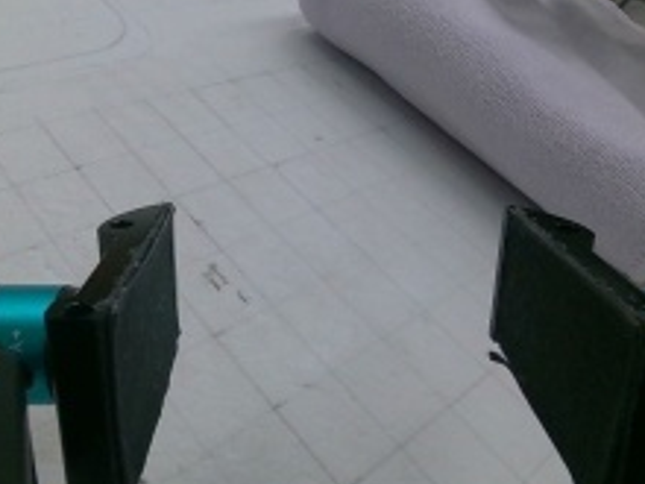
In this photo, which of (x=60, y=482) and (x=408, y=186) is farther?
(x=408, y=186)

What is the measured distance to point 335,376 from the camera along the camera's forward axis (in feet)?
0.53

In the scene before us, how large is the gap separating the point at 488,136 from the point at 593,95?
4.0 centimetres

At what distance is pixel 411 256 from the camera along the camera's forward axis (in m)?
0.20

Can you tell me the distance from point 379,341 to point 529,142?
0.317ft

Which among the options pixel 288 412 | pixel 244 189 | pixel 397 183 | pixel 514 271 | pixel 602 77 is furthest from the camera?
pixel 602 77

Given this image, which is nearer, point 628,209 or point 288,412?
point 288,412

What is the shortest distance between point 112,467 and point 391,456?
92 mm

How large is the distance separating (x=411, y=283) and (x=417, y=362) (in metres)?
0.03

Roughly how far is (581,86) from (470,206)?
0.199 feet

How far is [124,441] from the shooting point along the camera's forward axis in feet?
0.24

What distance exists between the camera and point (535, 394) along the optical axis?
9.6cm

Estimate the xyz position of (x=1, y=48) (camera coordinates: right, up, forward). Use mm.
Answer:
(-115, 69, 218)

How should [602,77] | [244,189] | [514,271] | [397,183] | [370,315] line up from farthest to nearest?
[602,77] → [397,183] → [244,189] → [370,315] → [514,271]

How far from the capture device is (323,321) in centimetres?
17.4

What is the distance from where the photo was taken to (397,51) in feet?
0.82

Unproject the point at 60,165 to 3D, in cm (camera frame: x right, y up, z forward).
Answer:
(-7.9, 2.3, 18.5)

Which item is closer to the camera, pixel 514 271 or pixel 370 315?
pixel 514 271

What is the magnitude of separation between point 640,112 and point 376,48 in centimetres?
10.0

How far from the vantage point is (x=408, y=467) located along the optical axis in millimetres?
150

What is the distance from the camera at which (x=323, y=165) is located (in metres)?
0.23

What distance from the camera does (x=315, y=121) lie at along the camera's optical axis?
244mm

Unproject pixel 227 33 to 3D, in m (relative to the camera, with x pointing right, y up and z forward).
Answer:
(-0.042, 0.091, 0.273)
